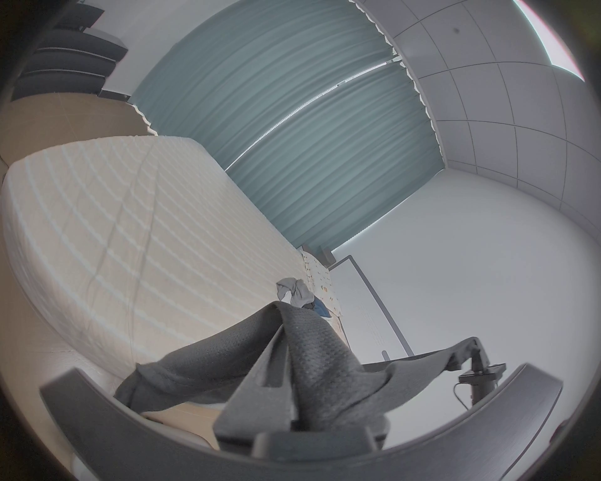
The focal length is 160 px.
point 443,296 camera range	3.2 ft.
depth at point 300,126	4.9 ft.
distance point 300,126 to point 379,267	5.6 ft.
